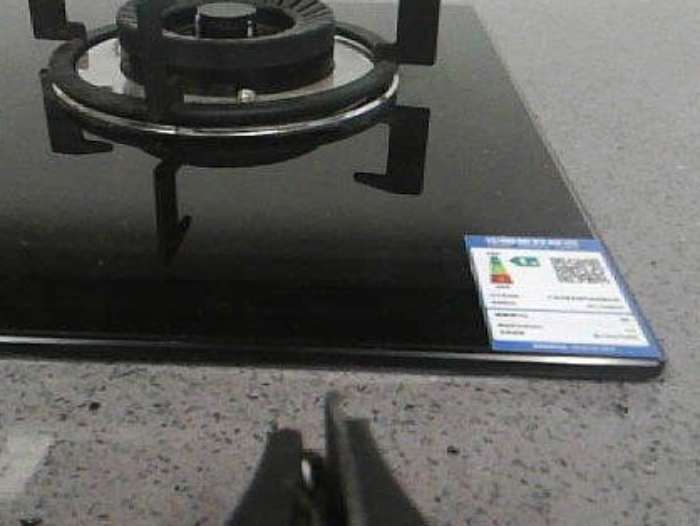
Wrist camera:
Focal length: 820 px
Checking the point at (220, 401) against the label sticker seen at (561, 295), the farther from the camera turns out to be the label sticker seen at (561, 295).
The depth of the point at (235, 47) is 38 centimeters.
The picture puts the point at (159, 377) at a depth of 23 centimeters.
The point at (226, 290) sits 25 centimeters from the camera.
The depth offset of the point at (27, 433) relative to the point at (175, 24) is -22 centimeters.
